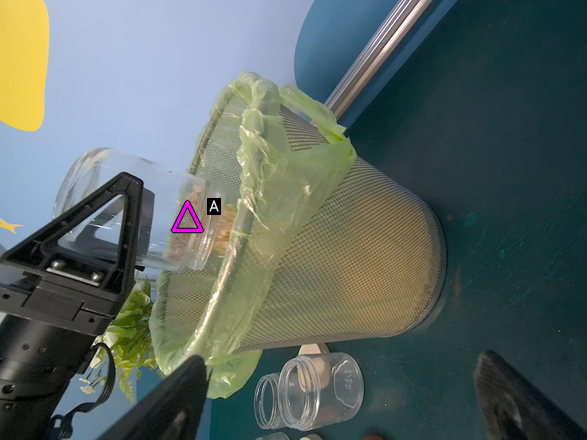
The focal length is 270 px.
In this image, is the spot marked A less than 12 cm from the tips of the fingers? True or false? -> false
